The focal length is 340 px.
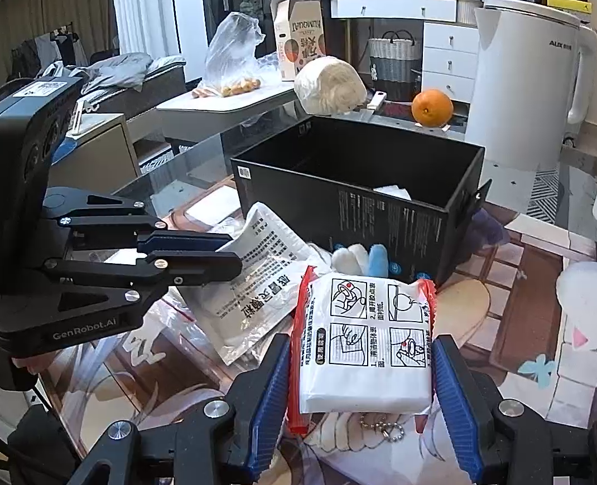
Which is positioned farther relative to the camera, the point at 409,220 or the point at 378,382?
the point at 409,220

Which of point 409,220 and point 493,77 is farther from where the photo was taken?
point 493,77

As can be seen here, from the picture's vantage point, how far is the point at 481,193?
0.768 ft

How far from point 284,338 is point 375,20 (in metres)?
2.572

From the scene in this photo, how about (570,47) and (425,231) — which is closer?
(425,231)

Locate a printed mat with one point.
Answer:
(543,297)

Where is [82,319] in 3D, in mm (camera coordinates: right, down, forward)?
(-97, 32, 127)

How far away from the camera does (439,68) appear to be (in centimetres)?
171.5

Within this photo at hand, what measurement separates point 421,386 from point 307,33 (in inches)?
54.15

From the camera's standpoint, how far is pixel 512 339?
0.186 m

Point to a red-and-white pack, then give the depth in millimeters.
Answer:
(367, 348), 104 millimeters

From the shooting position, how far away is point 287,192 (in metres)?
0.252

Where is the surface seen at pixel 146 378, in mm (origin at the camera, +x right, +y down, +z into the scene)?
(-107, 88, 204)

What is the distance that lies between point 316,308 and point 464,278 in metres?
0.170

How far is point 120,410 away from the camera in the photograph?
0.607ft

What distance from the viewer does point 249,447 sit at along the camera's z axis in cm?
7.0

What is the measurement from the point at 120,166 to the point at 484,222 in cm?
78.4

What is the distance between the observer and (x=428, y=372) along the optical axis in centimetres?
10.1

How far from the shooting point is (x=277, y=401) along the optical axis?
9.3 centimetres
